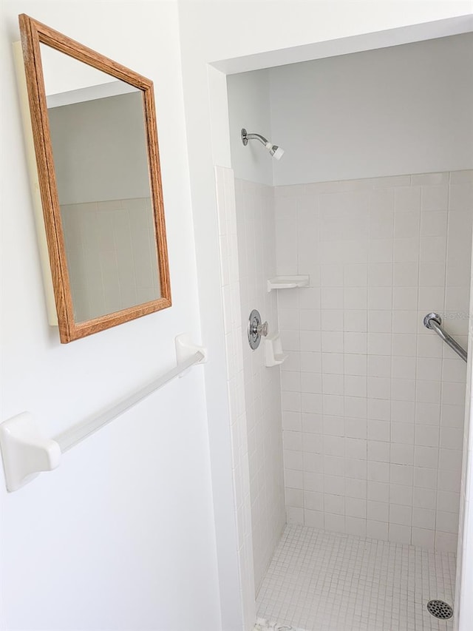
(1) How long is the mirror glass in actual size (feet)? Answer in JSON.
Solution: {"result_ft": 2.0}
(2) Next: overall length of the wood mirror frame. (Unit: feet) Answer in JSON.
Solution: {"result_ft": 2.1}
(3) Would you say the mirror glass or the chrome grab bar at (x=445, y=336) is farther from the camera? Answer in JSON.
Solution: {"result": "chrome grab bar"}
